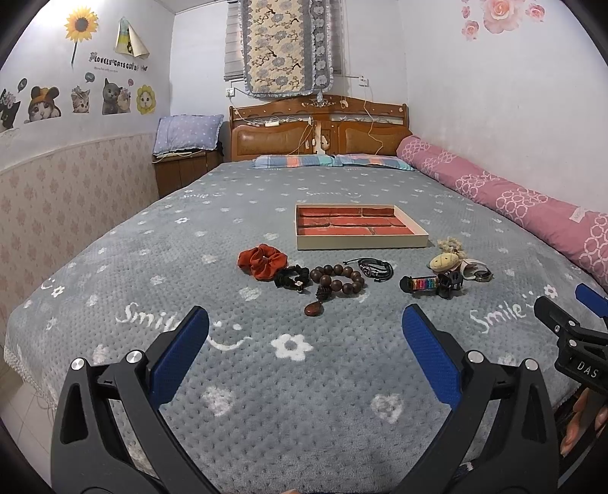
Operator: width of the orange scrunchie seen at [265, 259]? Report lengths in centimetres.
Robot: 7.0 cm.
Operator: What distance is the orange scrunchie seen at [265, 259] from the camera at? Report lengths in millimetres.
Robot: 444 mm.
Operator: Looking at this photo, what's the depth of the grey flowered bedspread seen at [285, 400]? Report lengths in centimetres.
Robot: 21.2 cm.
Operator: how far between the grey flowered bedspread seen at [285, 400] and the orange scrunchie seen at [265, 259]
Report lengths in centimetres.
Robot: 27.6 cm.
